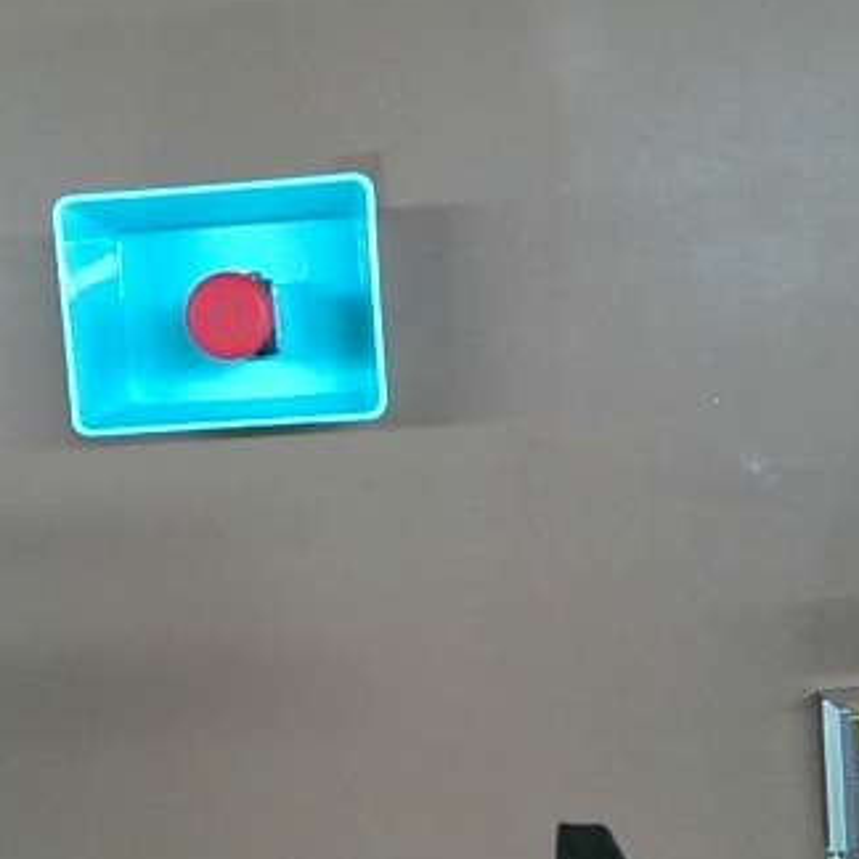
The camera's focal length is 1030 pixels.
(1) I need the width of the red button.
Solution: 4 cm
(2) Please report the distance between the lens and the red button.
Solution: 45 cm
